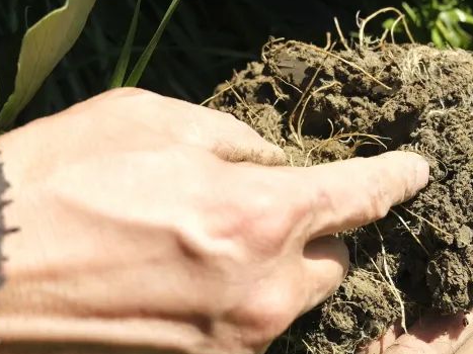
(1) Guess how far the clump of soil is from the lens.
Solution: 439 mm
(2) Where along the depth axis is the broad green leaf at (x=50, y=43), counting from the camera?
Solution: 381 mm
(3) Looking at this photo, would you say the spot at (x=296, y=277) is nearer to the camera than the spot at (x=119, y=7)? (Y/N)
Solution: Y
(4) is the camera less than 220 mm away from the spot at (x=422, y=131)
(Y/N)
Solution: N
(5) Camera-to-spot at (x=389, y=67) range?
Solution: 455 mm
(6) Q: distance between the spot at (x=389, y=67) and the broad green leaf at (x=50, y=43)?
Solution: 135 mm
